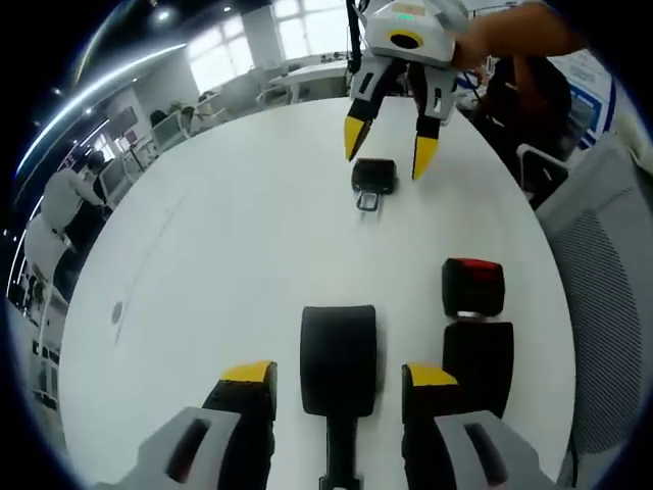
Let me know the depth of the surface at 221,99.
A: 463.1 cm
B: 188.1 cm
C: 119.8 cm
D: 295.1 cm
B
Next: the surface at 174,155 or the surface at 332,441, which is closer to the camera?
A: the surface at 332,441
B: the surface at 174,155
A
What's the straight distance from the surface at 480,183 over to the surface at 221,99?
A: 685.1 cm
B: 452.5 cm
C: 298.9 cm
C
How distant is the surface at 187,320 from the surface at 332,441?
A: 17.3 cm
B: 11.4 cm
A
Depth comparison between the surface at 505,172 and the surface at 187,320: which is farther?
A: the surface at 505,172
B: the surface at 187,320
A
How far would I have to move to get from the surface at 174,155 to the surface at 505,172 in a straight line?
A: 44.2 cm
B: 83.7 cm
B
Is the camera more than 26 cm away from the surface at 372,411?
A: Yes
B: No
B
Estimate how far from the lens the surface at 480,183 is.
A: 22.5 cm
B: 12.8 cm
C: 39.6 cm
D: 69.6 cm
A
